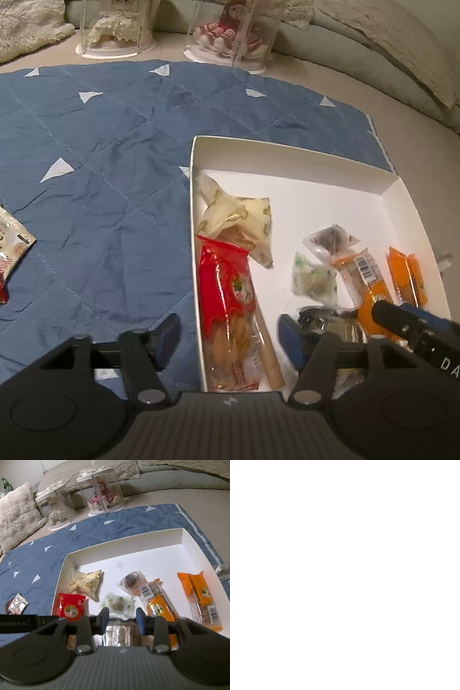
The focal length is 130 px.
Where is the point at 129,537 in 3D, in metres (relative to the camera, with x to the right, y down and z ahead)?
(0.034, -0.094, 0.316)

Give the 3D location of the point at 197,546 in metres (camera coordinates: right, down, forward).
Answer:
(0.179, -0.065, 0.242)

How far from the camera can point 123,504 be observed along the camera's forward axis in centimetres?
60.0

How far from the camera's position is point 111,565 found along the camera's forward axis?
1.098 ft

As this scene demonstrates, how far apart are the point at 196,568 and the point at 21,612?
50.3 cm

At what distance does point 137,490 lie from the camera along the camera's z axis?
0.674 metres

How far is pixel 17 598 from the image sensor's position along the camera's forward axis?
345mm

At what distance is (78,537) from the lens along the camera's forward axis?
1.513ft

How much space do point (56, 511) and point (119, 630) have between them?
67.4cm

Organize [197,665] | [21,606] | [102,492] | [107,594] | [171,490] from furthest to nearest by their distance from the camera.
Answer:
[171,490]
[102,492]
[21,606]
[107,594]
[197,665]

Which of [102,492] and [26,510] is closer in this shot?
[102,492]

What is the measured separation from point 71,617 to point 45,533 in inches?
24.27

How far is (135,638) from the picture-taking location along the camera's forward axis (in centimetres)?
18.8

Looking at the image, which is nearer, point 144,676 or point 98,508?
point 144,676

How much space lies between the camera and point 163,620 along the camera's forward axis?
8.3 centimetres

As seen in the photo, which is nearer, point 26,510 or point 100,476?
point 100,476

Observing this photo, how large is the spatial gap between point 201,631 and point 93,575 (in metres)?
0.272

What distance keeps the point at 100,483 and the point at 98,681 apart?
0.637 m

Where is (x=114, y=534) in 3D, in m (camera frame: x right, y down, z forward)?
(-0.003, -0.132, 0.417)

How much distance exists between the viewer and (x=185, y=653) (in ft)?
0.150

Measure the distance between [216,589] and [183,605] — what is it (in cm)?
7.1

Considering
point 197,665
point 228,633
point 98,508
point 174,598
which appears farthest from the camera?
point 98,508

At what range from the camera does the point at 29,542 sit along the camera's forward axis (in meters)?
0.591
